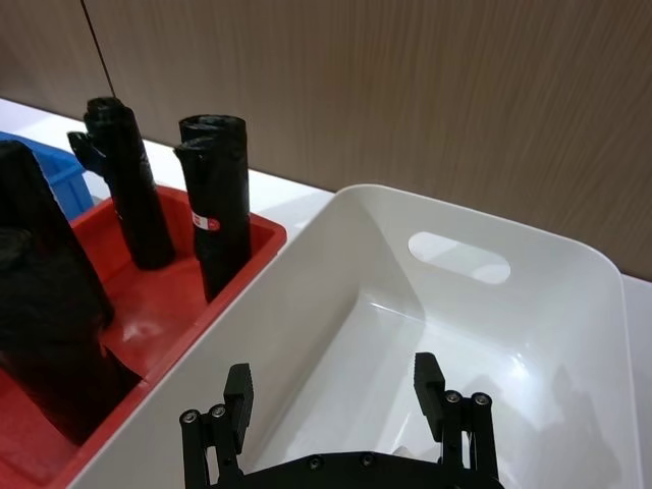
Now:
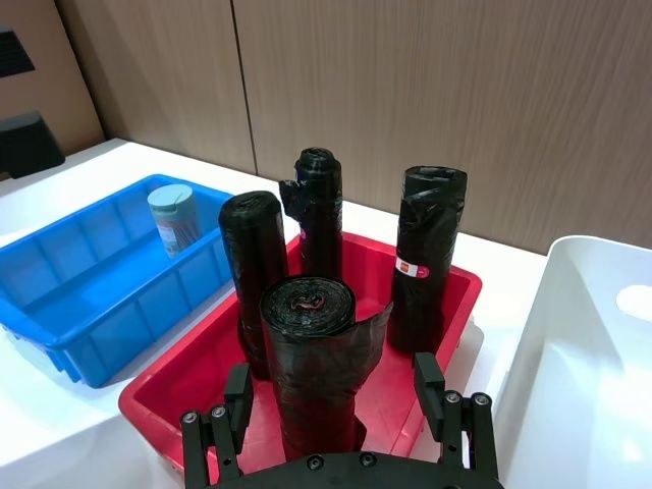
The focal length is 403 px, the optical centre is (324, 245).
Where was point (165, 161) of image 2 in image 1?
[30, 119]
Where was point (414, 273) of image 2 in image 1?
[205, 226]
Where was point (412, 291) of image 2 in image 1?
[207, 245]
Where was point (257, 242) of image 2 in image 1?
[0, 196]
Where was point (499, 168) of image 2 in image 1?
[341, 121]
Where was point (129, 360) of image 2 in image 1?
out of view
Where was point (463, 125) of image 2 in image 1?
[302, 76]
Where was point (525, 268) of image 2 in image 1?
hidden
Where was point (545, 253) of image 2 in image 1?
hidden
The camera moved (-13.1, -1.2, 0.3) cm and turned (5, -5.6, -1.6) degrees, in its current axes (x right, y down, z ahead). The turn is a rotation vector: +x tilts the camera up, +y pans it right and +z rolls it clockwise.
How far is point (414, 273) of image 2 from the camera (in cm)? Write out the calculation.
Match in image 1: (205, 226)
Lens distortion: small
With the camera's turn undone = (205, 226) rotated by (-5, 5.6, 1.6) degrees = (247, 259)
Shift in x = 247 - 414 = -167 px
Pixels from centre = 247 - 324 = -77 px
Depth = (focal length · move right - pixels from centre · move ahead) / shift = (403 · (-13.1) - (-77) · 0.3) / (-167) = (-5279.3 - (-23.1)) / (-167) = -5256.2 / (-167) = 31.5 cm
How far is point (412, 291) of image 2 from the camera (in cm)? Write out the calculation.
Match in image 1: (207, 245)
Lens distortion: small
With the camera's turn undone = (207, 245) rotated by (-5, 5.6, 1.6) degrees = (248, 277)
Shift in x = 248 - 412 = -164 px
Pixels from centre = 248 - 324 = -76 px
Depth = (focal length · move right - pixels from centre · move ahead) / shift = (403 · (-13.1) - (-76) · 0.3) / (-164) = (-5279.3 - (-22.8)) / (-164) = -5256.5 / (-164) = 32.1 cm
